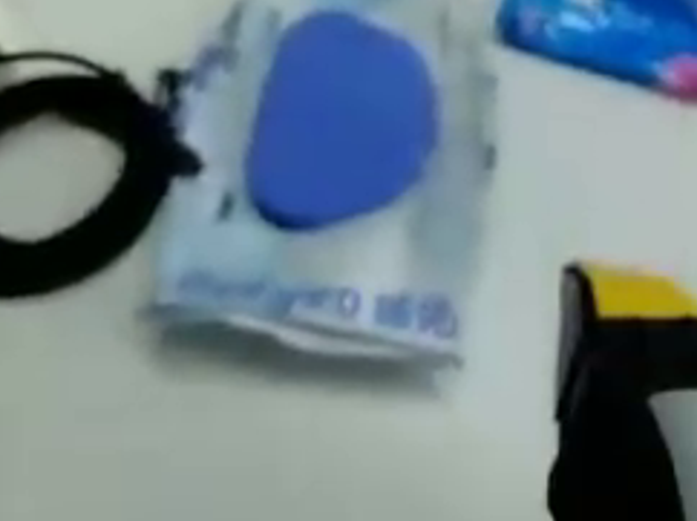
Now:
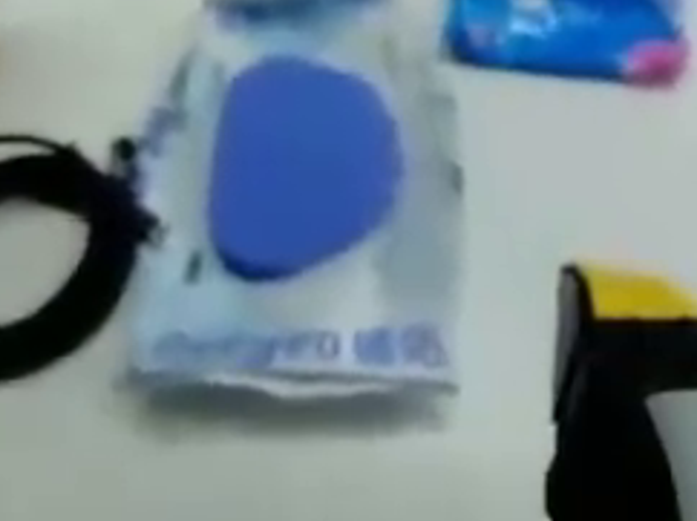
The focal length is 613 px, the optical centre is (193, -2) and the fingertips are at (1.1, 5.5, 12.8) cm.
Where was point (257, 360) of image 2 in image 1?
[277, 308]
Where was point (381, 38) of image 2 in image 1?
[437, 10]
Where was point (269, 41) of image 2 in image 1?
out of view
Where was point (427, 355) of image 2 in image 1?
[442, 326]
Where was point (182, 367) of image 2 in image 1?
[203, 305]
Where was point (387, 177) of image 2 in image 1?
[423, 146]
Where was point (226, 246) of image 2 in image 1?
[259, 191]
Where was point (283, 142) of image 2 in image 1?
[330, 96]
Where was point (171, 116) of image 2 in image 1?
[221, 53]
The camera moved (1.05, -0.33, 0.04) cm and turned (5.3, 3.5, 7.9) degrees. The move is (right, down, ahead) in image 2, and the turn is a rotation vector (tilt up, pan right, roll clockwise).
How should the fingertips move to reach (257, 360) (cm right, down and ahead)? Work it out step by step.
Match in image 1: (277, 308)
Lens distortion: too large to triangulate
Depth by eye ≈ 15.5 cm
Right of the camera ≈ 1.9 cm
Down from the camera ≈ 10.5 cm
Offset = (right, down, depth) - fingertips = (1.9, 10.5, 15.5) - (1.1, 5.5, 12.8) = (0.8, 5.0, 2.7) cm
Between the fingers? no
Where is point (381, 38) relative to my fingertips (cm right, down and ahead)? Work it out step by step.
Match in image 1: (437, 10)
Lens distortion: too large to triangulate
Depth by eye ≈ 27.6 cm
Right of the camera ≈ 8.8 cm
Down from the camera ≈ 1.9 cm
Offset = (right, down, depth) - fingertips = (8.8, 1.9, 27.6) - (1.1, 5.5, 12.8) = (7.7, -3.6, 14.8) cm
Between the fingers? no
